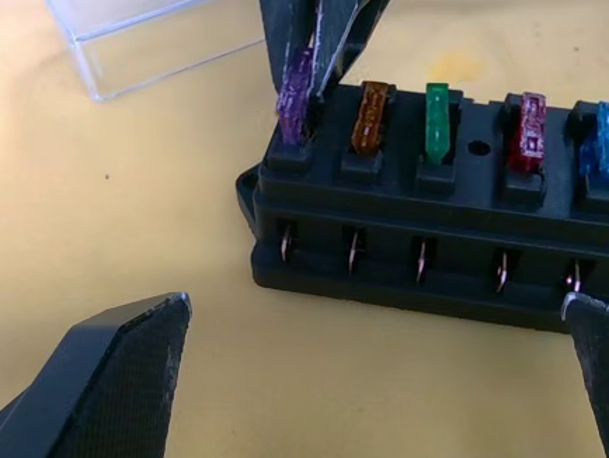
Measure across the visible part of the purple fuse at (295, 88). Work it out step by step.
Real size ~ 1.9 cm
Opposite edges: (286, 145), (302, 49)
Size in the image = sqrt((302 - 286)**2 + (145 - 49)**2) = 97 px
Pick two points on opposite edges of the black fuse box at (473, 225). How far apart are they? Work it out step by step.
Real size ~ 4.8 cm
Opposite edges: (464, 317), (485, 104)
Size in the image = sqrt((485 - 464)**2 + (317 - 104)**2) = 214 px
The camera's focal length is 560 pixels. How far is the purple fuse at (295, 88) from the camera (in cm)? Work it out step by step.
Distance = focal length * real size / size in the image = 560 * 1.9 / 97 = 11.0 cm
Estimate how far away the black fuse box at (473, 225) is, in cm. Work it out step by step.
Distance = focal length * real size / size in the image = 560 * 4.8 / 214 = 12.6 cm
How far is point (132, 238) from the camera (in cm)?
14.7
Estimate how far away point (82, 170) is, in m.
0.16
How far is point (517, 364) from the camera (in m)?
0.12
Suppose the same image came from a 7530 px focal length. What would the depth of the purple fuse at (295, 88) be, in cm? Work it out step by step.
Distance = focal length * real size / size in the image = 7530 * 1.9 / 97 = 147.5 cm
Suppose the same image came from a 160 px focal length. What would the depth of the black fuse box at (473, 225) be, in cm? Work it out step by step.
Distance = focal length * real size / size in the image = 160 * 4.8 / 214 = 3.6 cm
